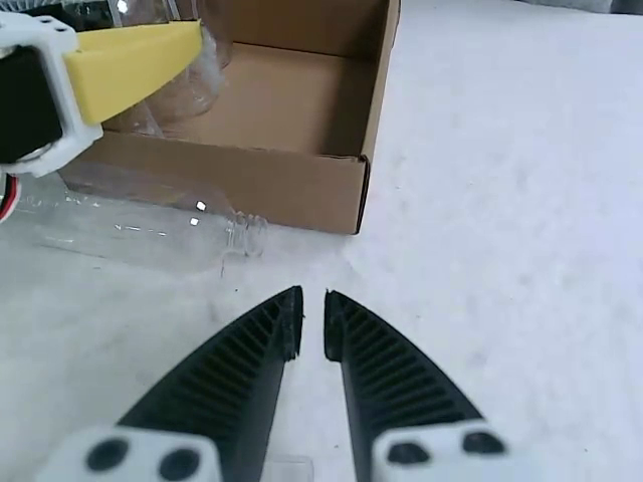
Relative to the camera, the uncapped bottle at pixel [131, 225] sits at a depth of 226 millimeters.
Relative to the camera, pixel [521, 116] sits at a depth of 287 millimeters.
Between pixel [437, 157] and the cardboard box at pixel [252, 186], the greater distance from the camera belongs to pixel [437, 157].
Pixel [70, 255] is at a depth of 215 millimeters.
In this photo, of pixel [604, 393] and pixel [425, 89], the more distant one is pixel [425, 89].
Relative to the camera, pixel [418, 381] sits at a depth of 94 millimeters.
Pixel [82, 85] lies at roughly 148 millimeters from the camera.
The distance from the cardboard box at pixel [252, 186] to pixel [604, 393] is 173 millimeters.
